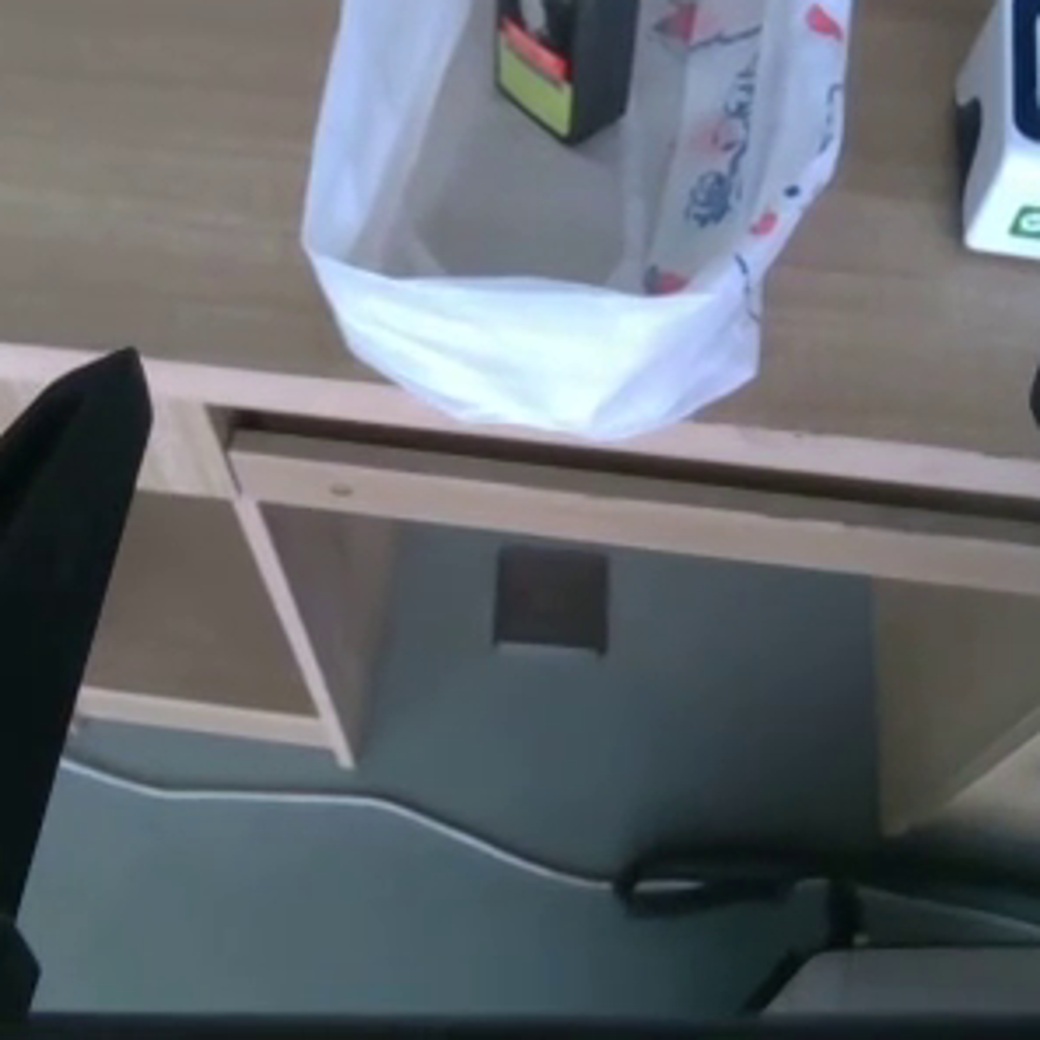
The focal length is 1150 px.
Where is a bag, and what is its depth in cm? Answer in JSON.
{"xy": [467, 306], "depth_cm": 38.3}
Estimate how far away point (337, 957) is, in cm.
99.5
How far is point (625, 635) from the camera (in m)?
1.15
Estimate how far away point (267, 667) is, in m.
1.00
